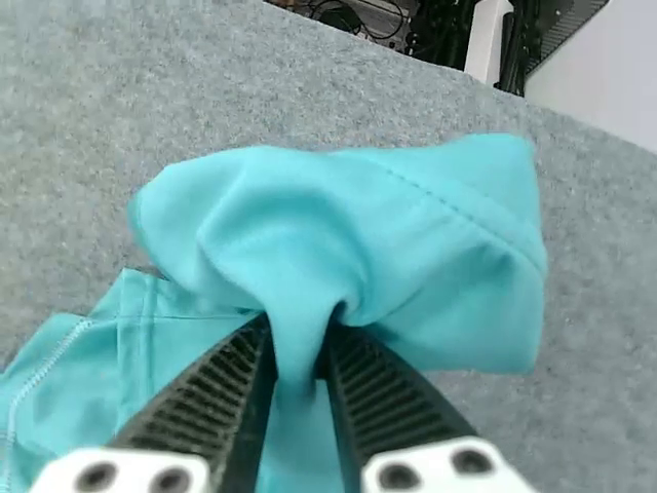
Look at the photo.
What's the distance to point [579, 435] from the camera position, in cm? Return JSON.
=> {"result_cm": 28.8}
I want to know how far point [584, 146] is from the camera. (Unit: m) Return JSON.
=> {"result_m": 0.321}
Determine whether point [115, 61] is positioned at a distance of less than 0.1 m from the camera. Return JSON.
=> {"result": false}
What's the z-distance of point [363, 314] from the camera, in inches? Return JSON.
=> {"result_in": 5.2}
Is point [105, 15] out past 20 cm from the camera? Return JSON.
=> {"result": true}
